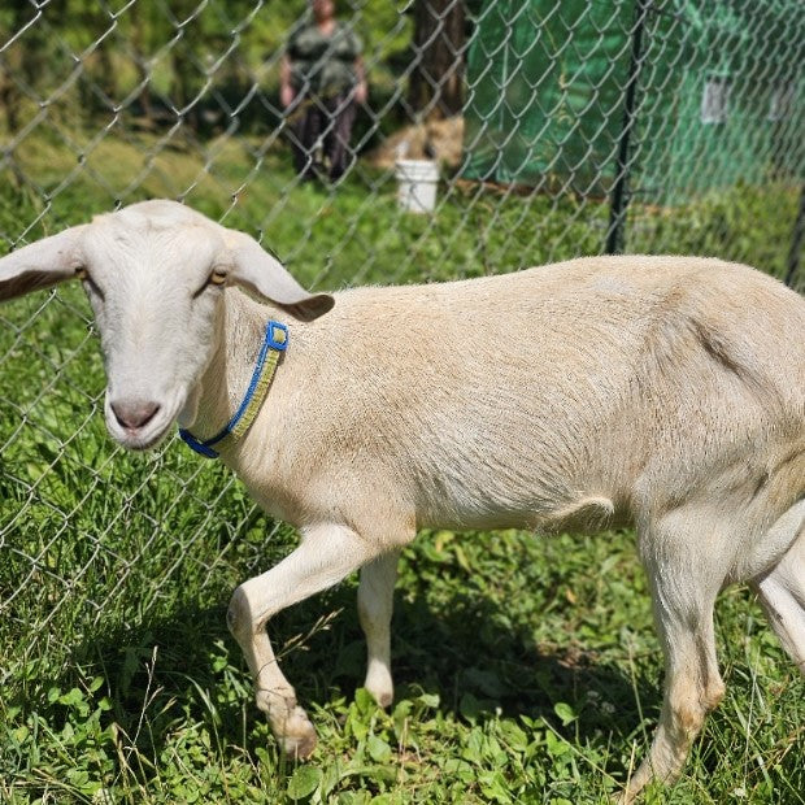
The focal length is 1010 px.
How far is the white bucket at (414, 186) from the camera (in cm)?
566.4
